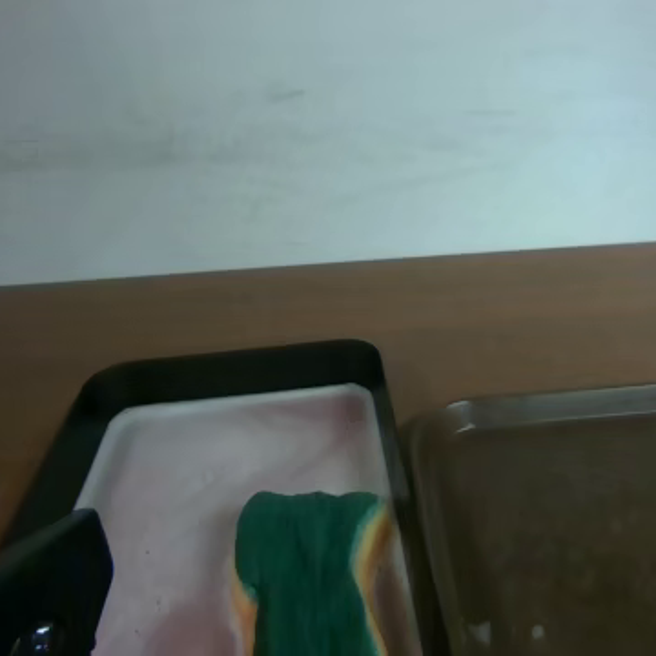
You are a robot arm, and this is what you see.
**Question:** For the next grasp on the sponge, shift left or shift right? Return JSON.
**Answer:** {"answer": "left"}

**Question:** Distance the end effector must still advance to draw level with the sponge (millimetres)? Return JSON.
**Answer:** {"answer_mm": 126}

